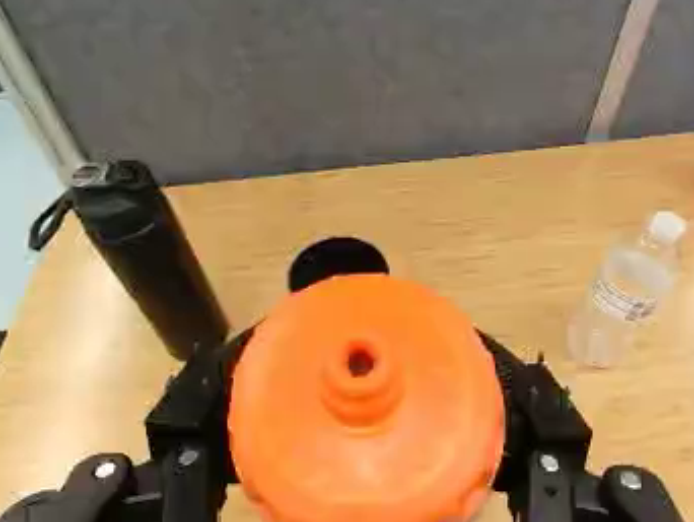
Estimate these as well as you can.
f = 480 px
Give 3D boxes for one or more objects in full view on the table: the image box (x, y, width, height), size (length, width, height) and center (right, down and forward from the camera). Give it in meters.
- clear plastic bottle: [568, 211, 118, 157]; [0.059, 0.045, 0.191]; [0.267, 0.047, 0.463] m

